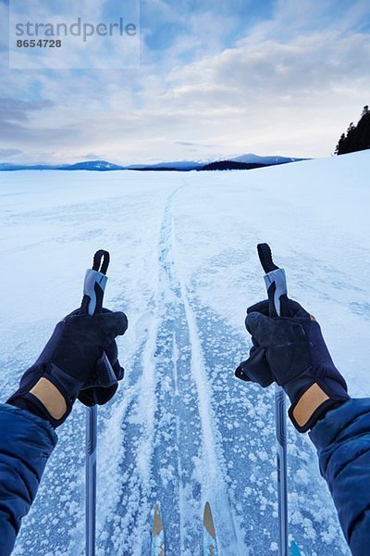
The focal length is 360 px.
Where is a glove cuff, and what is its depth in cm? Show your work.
Pixel: (37, 409)
Edges: (12, 397), (64, 421)
Size in the image = sqrt((64 - 12)**2 + (421 - 397)**2) = 57 px
True size ~ 7.7 cm
Distance from the camera = focal length * true size / size in the image = 360 * 7.7 / 57 = 48.6 cm
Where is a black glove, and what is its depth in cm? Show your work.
Pixel: (291, 359)
Edges: (252, 306), (330, 408)
Size in the image = sqrt((330 - 252)**2 + (408 - 306)**2) = 128 px
True size ~ 19.4 cm
Distance from the camera = focal length * true size / size in the image = 360 * 19.4 / 128 = 54.6 cm
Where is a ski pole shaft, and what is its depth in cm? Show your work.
Pixel: (92, 411)
Edges: (89, 553), (100, 250)
Size in the image = sqrt((100 - 89)**2 + (553 - 250)**2) = 303 px
True size ~ 46.1 cm
Distance from the camera = focal length * true size / size in the image = 360 * 46.1 / 303 = 54.8 cm
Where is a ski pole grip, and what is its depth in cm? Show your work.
Pixel: (96, 307)
Edges: (95, 253), (104, 386)
Size in the image = sqrt((104 - 95)**2 + (386 - 253)**2) = 133 px
True size ~ 20.6 cm
Distance from the camera = focal length * true size / size in the image = 360 * 20.6 / 133 = 55.8 cm
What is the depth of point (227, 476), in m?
0.592
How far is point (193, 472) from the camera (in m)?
0.602
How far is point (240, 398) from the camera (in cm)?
74.8
